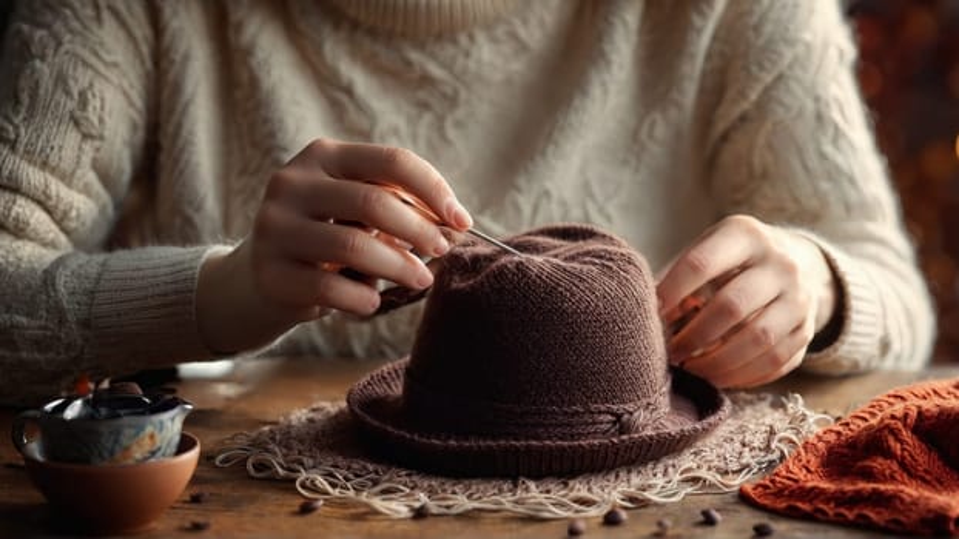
Prompt: Work out how far the woven mat with fringe is from the camera's viewpoint.
Response: 43.9 inches

Prompt: Find the distance between the brown knit hat at (x=535, y=367) and the camera.
Response: 45.1 inches

Prompt: How much distance separates the camera from the small clay bowl at (x=113, y=488)?
Response: 40.5 inches

Prompt: Is the brown knit hat at (x=535, y=367) more than 10 inches in width? Answer yes or no.
Response: No

